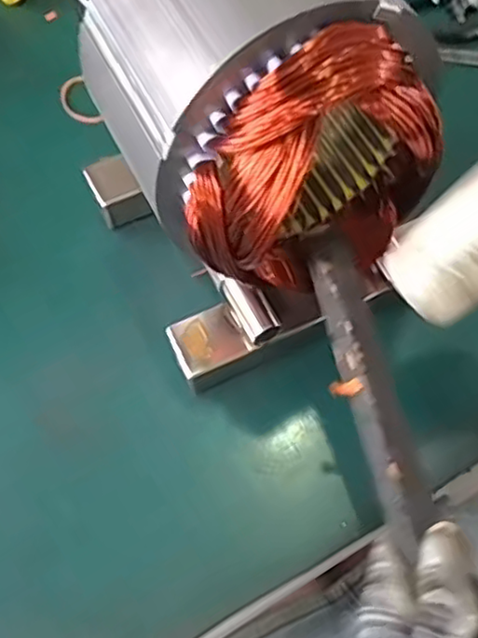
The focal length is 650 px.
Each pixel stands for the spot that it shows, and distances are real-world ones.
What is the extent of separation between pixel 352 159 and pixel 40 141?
0.784ft

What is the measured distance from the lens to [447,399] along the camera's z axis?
37.8cm

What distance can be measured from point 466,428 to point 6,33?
465 millimetres

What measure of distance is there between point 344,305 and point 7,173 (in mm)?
276

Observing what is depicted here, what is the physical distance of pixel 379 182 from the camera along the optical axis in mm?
364

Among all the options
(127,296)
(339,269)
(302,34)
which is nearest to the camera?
(302,34)

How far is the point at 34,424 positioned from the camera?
16.51 inches

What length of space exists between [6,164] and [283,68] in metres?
0.273

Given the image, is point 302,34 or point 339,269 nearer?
point 302,34

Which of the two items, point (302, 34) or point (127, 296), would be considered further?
point (127, 296)

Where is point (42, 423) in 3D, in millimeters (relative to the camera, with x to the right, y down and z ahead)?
(-126, 68, 422)

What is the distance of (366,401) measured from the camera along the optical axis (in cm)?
31.6

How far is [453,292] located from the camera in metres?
0.299

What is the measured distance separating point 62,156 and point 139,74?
7.58 inches

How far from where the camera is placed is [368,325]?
1.090ft

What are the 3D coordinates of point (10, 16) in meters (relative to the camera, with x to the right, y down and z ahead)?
(-0.184, -0.244, 0.556)

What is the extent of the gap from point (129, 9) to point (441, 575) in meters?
0.288

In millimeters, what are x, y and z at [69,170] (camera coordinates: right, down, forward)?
(-118, -103, 470)

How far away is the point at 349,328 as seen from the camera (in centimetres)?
32.5

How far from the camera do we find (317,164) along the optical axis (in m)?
0.384

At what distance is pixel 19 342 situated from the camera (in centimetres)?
43.0

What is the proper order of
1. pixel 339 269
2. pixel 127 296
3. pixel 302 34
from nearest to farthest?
pixel 302 34
pixel 339 269
pixel 127 296
